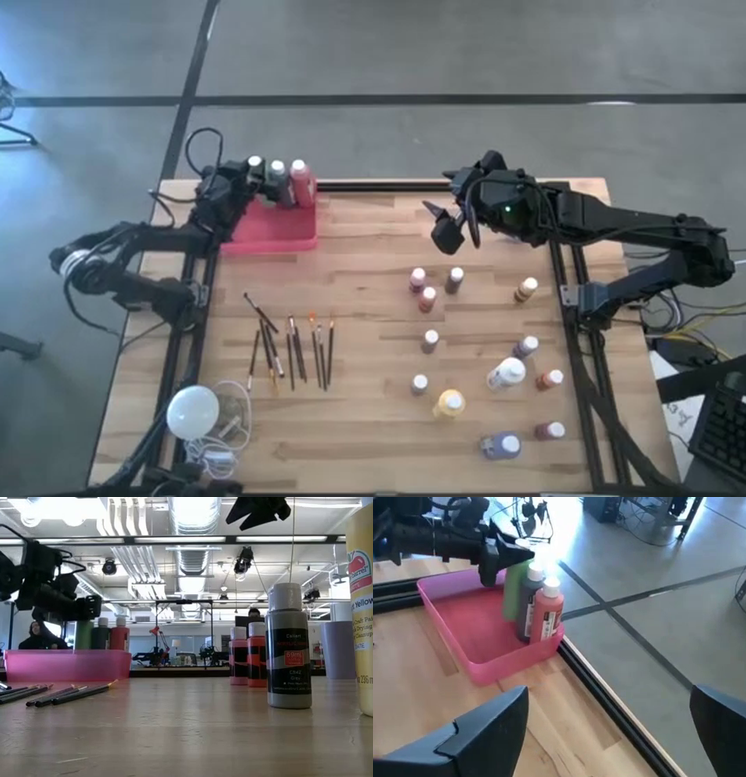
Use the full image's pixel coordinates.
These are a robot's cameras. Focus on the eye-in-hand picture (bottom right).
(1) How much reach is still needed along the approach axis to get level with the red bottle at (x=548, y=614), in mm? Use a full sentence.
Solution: For the fingertips to be even with the red bottle at (x=548, y=614), the arm must advance 372 mm.
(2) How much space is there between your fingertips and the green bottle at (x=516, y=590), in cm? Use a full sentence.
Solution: Measured at the fingertips, my distance to the green bottle at (x=516, y=590) is 45.0 cm.
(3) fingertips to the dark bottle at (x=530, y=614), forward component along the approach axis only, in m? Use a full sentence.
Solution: Projected onto the approach axis, the distance from the fingertips to the dark bottle at (x=530, y=614) comes to 0.408 m.
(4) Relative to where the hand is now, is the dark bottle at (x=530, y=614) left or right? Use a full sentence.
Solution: With respect to the fingers, the dark bottle at (x=530, y=614) is located on the left.
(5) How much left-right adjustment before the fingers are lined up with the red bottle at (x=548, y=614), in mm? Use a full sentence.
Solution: To be in line with the red bottle at (x=548, y=614), the fingertips should slide 80 mm to the left.
